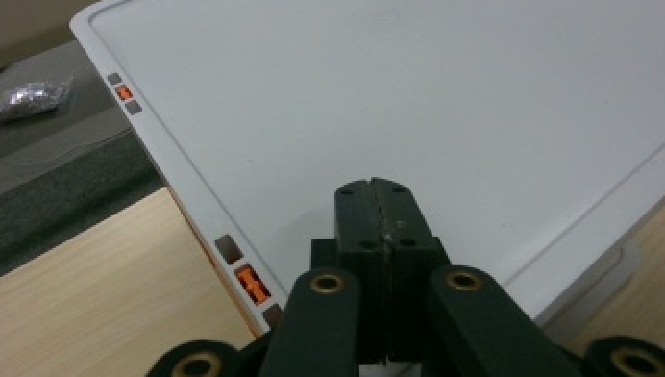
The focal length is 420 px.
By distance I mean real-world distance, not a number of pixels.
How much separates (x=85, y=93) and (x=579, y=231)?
1.91m

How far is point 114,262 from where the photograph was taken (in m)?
0.33

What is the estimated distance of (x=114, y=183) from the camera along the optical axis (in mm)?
1297

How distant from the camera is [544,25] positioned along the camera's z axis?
17.3cm

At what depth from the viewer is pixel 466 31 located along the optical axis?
0.18m

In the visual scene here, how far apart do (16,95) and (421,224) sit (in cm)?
199.2

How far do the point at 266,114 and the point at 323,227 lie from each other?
0.07 metres

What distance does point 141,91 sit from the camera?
17.2 cm

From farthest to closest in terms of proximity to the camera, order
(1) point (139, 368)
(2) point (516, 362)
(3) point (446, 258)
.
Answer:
(1) point (139, 368) → (3) point (446, 258) → (2) point (516, 362)

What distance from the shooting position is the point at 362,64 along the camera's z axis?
0.17 meters

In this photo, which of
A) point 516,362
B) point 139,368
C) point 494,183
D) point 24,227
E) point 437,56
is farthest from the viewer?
point 24,227

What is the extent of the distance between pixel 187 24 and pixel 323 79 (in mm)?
89

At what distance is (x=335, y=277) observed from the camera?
7.1cm

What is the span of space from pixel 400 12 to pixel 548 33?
0.06 meters

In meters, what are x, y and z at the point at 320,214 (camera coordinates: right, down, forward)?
(-0.003, 0.006, 0.105)

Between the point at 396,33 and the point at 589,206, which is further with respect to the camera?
the point at 396,33

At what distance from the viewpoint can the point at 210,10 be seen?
0.704ft

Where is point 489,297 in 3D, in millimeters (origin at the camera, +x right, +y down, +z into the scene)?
(25, 17, 65)

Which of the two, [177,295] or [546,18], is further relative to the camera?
[177,295]

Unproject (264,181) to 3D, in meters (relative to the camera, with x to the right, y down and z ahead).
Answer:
(-0.022, -0.002, 0.133)

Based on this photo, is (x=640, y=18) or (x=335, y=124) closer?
(x=335, y=124)

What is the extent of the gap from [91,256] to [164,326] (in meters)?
0.10

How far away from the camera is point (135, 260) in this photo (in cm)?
32.4
